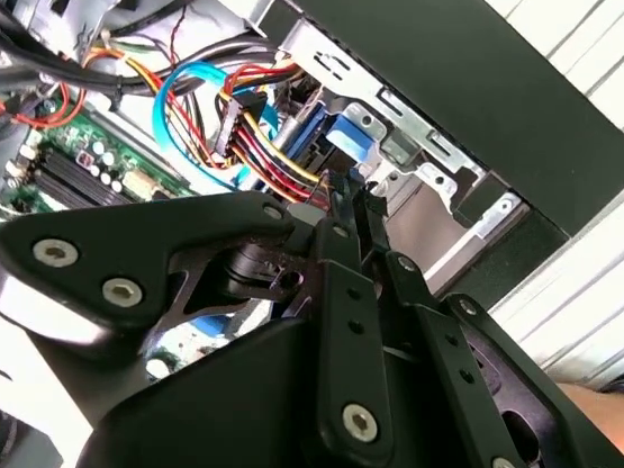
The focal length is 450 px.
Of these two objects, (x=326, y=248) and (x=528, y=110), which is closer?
(x=326, y=248)

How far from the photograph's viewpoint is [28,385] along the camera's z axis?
7.3 centimetres

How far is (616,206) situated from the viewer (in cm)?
33.6

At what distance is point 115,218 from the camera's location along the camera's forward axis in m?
0.083

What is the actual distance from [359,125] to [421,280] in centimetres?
7.1

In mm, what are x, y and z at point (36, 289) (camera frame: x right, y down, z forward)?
(-39, 8, 64)

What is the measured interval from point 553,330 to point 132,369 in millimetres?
400

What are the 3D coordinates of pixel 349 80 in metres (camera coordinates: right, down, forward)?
(0.013, -0.052, 0.150)

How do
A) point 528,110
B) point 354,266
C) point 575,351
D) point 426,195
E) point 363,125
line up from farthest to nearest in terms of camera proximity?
point 575,351
point 426,195
point 363,125
point 528,110
point 354,266

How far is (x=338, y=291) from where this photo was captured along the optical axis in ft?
0.298

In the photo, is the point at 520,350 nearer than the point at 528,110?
Yes

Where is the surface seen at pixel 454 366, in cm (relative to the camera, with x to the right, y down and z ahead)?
(2.8, 2.6, 8.5)

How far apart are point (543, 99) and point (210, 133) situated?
0.230m

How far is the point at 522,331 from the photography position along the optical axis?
38.9 cm

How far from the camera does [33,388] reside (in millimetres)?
73

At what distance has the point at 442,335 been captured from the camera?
0.094 metres

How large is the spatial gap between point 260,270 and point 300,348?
1.31 inches

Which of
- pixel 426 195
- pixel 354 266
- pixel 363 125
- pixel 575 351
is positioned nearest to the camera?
pixel 354 266

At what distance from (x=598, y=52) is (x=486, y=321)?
27.5 cm

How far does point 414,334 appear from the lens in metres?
0.098

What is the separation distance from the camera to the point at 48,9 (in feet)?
0.831

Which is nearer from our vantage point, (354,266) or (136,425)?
(136,425)

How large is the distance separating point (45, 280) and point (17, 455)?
386 millimetres
